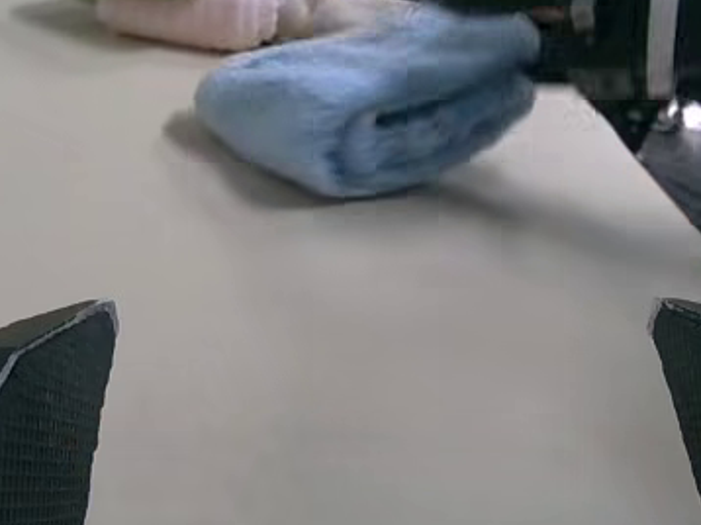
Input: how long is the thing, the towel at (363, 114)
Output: About 14.4 cm, I think.
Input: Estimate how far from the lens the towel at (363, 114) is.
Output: Maybe 34.5 cm.
